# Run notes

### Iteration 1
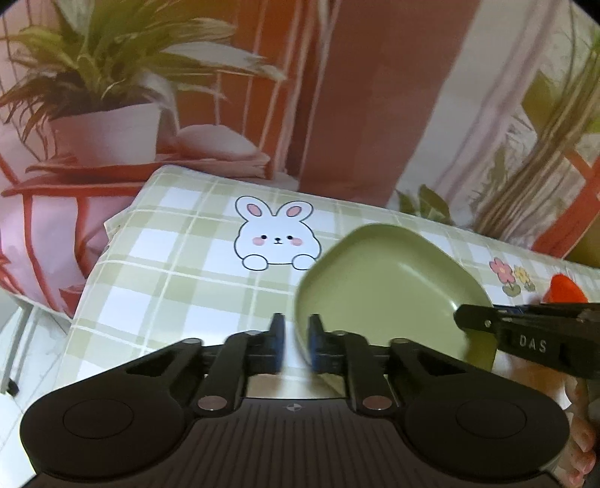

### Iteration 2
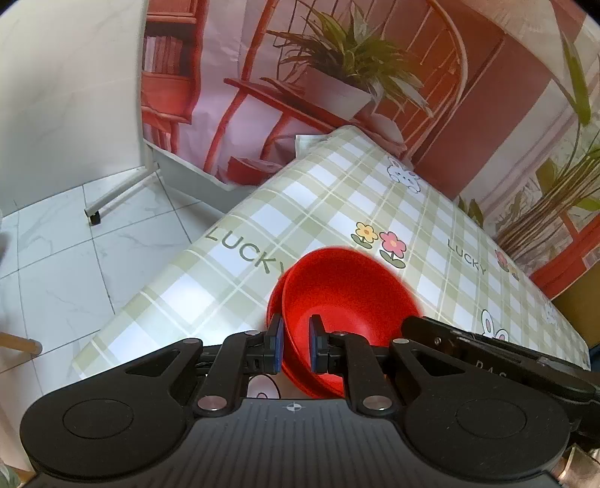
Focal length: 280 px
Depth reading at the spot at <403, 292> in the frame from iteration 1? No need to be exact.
193 millimeters
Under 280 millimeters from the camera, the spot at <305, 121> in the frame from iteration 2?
No
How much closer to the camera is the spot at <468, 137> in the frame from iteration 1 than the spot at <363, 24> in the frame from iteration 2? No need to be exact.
125 millimeters
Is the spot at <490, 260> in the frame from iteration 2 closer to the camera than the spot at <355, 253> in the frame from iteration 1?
No
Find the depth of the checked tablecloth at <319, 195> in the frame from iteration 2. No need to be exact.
334 millimeters
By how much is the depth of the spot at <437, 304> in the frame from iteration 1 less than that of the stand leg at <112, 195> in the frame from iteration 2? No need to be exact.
530 millimeters
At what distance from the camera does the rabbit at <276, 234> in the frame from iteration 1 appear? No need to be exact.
229 millimeters
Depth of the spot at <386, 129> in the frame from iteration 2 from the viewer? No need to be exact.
503 millimeters
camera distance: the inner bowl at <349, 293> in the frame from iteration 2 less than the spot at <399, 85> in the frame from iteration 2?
Yes
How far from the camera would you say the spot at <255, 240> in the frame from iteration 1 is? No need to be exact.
221 millimeters
